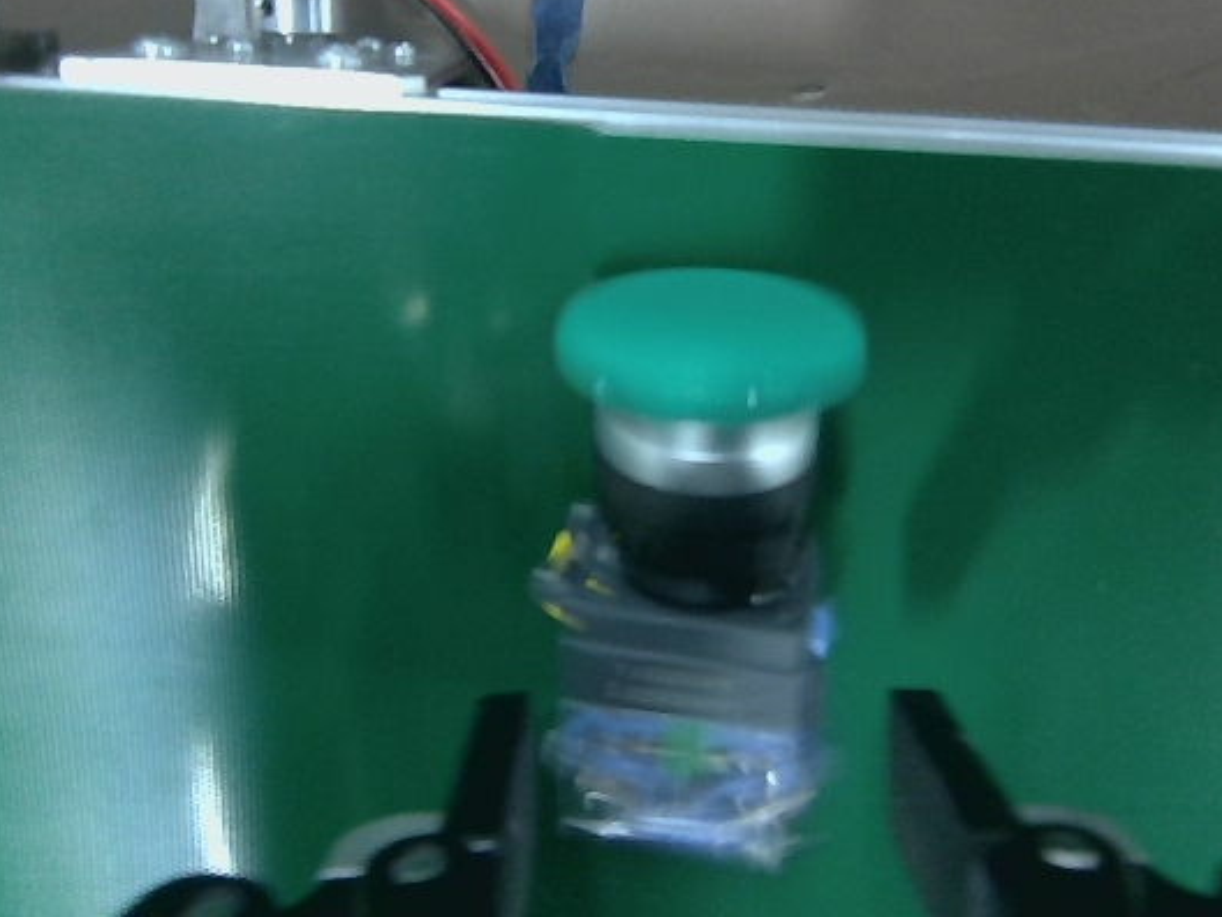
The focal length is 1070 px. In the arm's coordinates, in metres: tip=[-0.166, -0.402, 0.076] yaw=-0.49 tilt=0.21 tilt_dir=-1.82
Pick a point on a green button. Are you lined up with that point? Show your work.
Green button: at (704, 478)
Going straight down, the gripper lands at: (705, 750)
Offset right in the image ≈ 0.000 m
Offset up in the image ≈ 0.047 m
Image right, in the arm's axes = (cos(yaw), sin(yaw)) = (cos(-0.49), sin(-0.49)) = (0.882, -0.471)
Image up, in the arm's axes = (-sin(yaw), cos(yaw)) = (0.471, 0.882)
Move = offset right × image right + offset up × image up = 0.000 × (0.882, -0.471) + 0.047 × (0.471, 0.882) = (0.022, 0.041) m
Goal = tip + move = (-0.166, -0.402) + (0.022, 0.041) = (-0.144, -0.361) m
Distance to move = √(0.022² + 0.041²) = 0.047 m
Lined up (within 0.02 m)? 0.047 ≥ 0.02, so no
